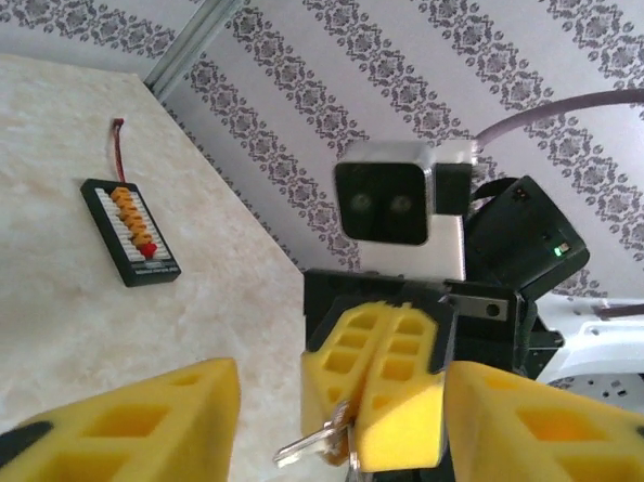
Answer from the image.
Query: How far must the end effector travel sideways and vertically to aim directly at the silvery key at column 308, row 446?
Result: left by 1.1 centimetres, down by 5.1 centimetres
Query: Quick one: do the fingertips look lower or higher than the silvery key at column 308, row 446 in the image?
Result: higher
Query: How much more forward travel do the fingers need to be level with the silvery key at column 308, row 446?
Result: roughly 2.1 centimetres
